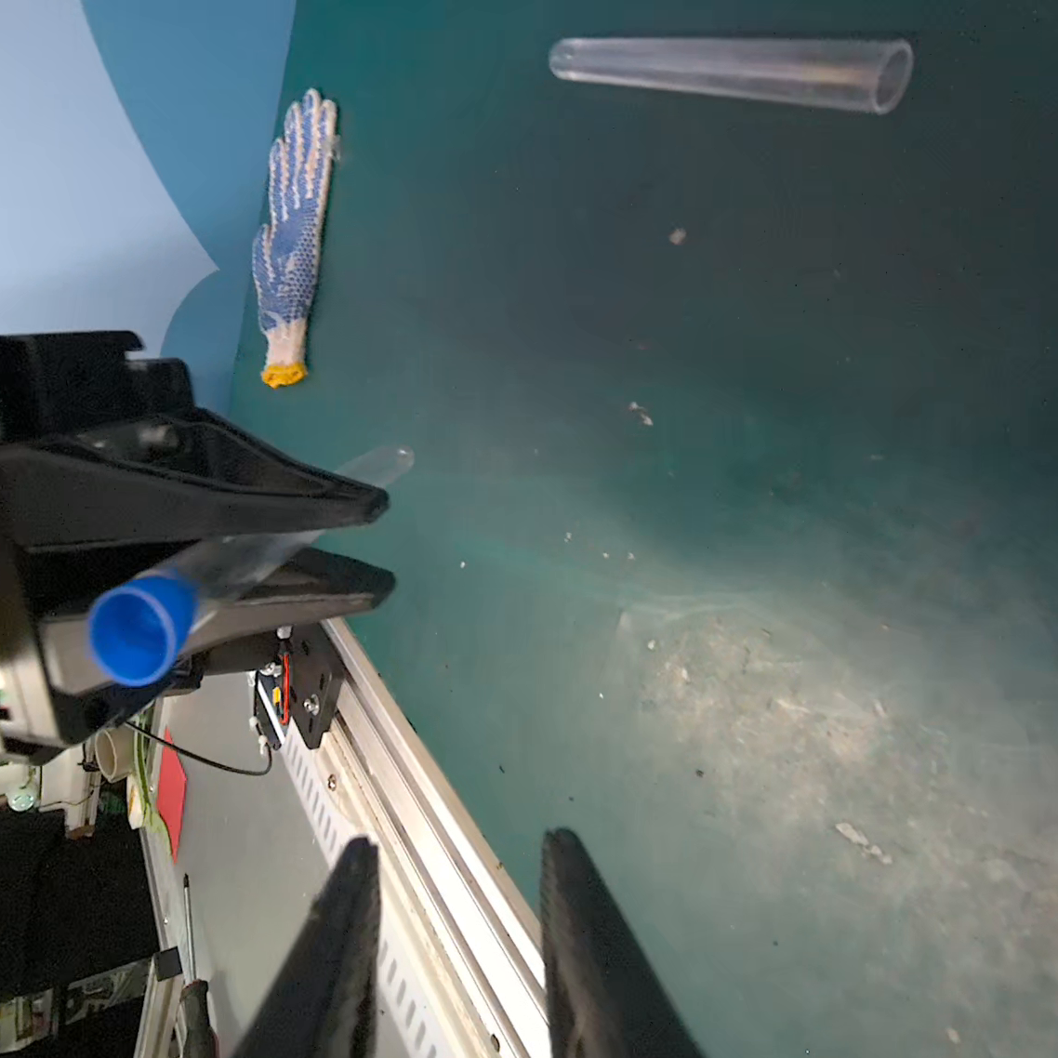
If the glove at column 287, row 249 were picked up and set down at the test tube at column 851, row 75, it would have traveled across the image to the right.
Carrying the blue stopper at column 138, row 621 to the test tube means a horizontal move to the right in the frame.
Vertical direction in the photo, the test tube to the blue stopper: down.
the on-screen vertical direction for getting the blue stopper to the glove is up
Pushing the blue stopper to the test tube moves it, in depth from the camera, farther
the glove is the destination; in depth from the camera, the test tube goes farther
